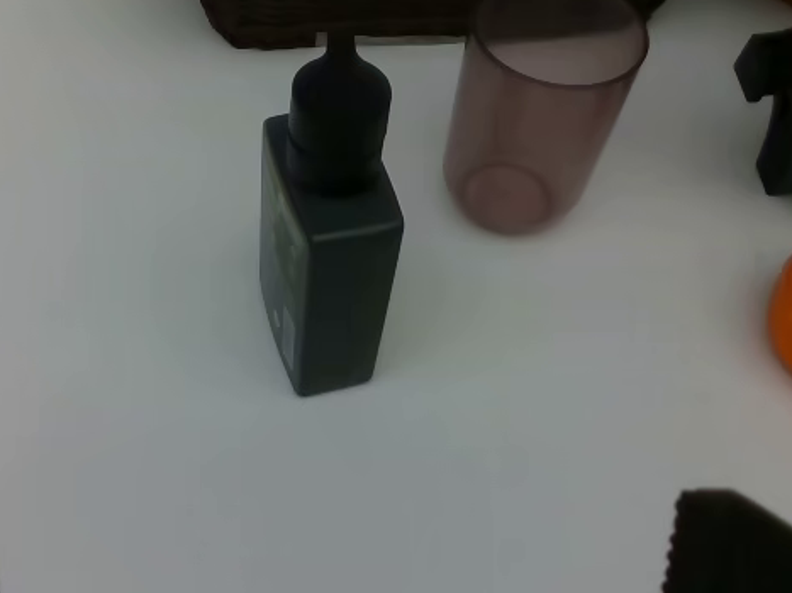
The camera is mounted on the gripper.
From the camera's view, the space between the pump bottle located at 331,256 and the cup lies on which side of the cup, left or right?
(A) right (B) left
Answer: B
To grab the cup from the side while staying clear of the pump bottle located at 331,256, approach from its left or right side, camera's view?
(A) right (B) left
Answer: A
